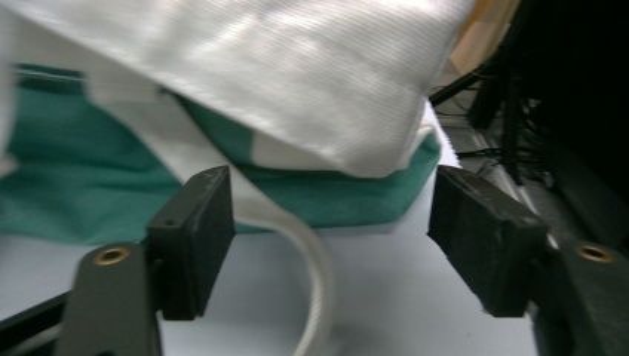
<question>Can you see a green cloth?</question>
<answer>yes</answer>
